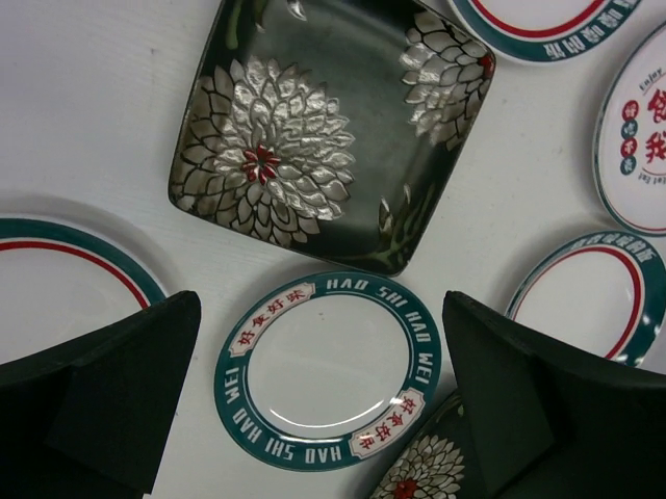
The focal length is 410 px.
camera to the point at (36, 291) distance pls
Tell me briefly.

Measured from the camera, the point at (36, 291) is 0.285 m away.

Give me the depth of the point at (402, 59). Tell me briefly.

The camera is separated from the point at (402, 59) by 0.291 m.

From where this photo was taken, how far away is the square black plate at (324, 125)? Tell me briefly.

From the viewpoint of this photo, the square black plate at (324, 125) is 0.296 m away.

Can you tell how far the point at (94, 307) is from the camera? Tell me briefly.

Measured from the camera, the point at (94, 307) is 0.298 m away.

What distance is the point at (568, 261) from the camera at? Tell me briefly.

Seen from the camera, the point at (568, 261) lies at a depth of 0.394 m.

